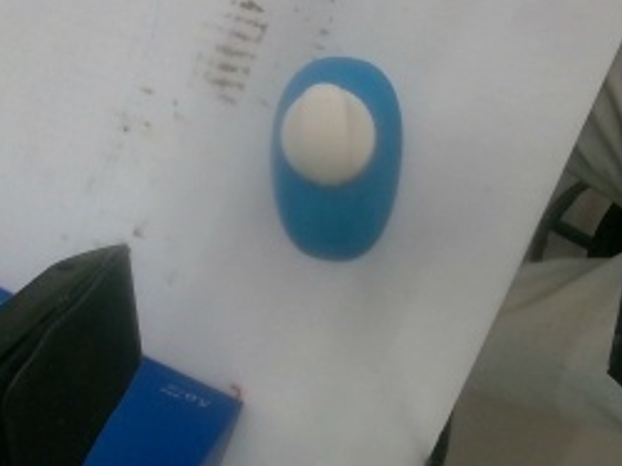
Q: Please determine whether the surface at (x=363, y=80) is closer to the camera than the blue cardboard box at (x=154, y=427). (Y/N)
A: Y
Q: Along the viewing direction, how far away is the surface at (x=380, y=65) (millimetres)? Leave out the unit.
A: 366
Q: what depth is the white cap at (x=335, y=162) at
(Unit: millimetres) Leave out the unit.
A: 186
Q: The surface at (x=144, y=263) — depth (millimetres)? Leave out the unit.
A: 399
